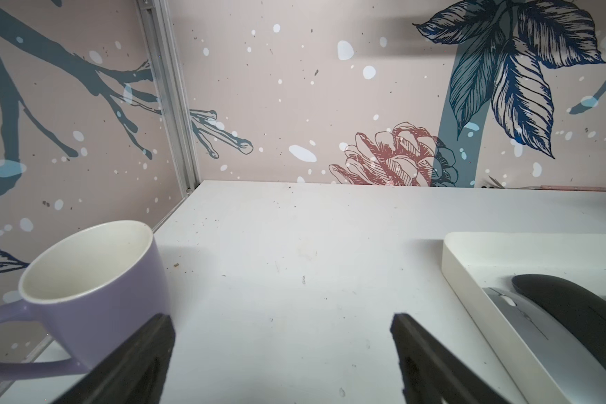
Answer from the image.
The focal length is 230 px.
For this image, determine the depth of the silver mouse at x=555, y=340. [cm] Number only.
18
what correction lines the end effector up with the silver mouse at x=555, y=340? horizontal and vertical
[cm] Number only. Positive means left and down.
-22, 9
